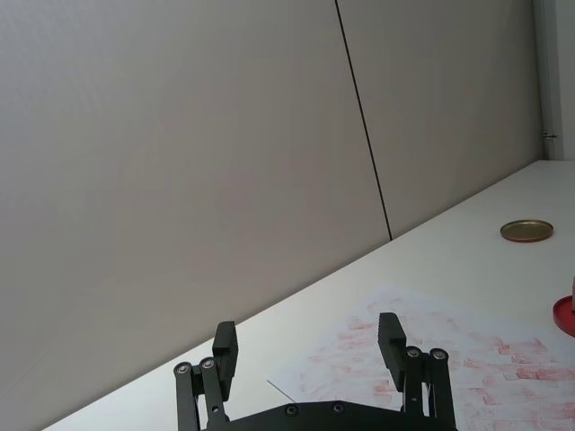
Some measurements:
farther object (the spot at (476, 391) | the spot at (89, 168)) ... The spot at (89, 168).
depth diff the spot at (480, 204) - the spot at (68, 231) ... 26.1 cm.
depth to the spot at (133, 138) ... 39.0 cm.
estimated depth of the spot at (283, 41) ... 46.2 cm.
